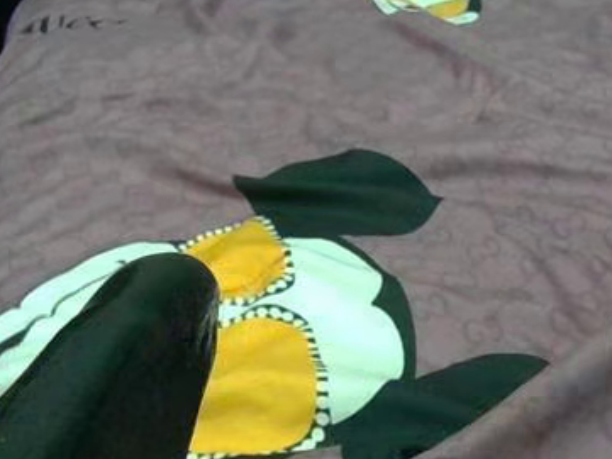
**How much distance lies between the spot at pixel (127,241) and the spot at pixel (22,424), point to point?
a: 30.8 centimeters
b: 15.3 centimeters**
a

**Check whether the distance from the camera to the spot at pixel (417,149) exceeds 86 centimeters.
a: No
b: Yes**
a

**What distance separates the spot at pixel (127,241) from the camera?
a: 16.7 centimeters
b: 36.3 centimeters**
b

